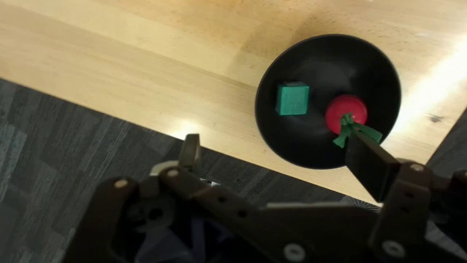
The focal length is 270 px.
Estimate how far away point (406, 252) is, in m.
0.07
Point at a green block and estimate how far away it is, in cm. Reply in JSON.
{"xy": [293, 100], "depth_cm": 36.5}
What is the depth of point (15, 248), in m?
2.06
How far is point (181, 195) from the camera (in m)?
0.10
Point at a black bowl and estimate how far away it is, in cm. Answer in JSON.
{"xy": [328, 50], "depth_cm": 34.8}
